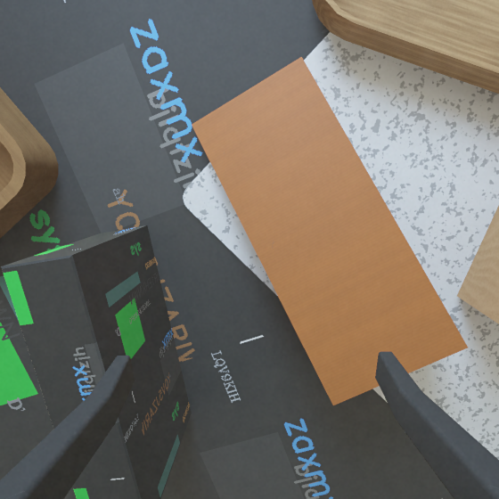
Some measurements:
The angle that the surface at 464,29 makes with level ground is 0 degrees.
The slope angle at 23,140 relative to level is 90 degrees.
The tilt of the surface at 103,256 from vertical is 0 degrees.
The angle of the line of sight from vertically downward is 13 degrees.
